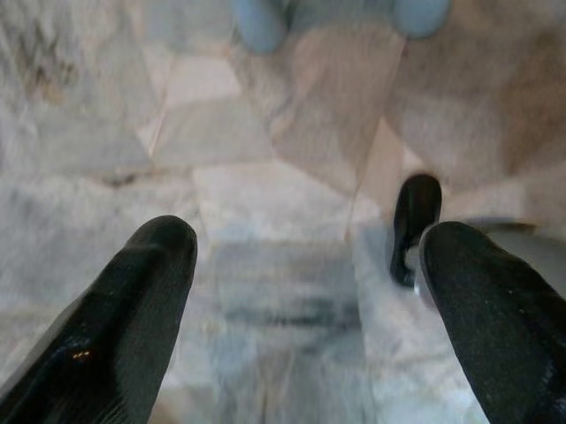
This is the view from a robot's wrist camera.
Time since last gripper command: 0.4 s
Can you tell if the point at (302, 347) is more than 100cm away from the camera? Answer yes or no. No.
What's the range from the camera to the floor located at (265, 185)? The floor located at (265, 185) appears at a camera distance of 67.7cm.
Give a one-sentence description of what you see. Two dark gripper fingers reach over a blurry, stone-like surface of pale grey and brownish patches, with a small black object and part of a greyish object at the right and two bluish shapes at the top.
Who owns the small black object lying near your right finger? Can't tell from the photo.
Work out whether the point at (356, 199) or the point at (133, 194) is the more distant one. Of the point at (356, 199) and the point at (133, 194), the one sitting further away is the point at (133, 194).
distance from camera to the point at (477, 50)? The scene depth at the point at (477, 50) is 57.9cm.
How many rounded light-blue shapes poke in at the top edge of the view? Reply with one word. Two
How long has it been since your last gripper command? 0.4 s
